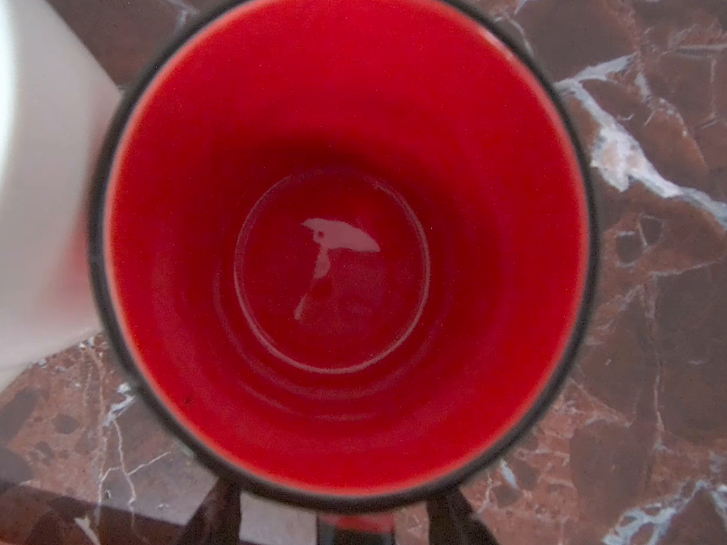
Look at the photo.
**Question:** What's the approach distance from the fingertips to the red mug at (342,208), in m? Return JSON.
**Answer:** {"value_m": 0.074}

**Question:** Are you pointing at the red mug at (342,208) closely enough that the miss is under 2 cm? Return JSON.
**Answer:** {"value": false}

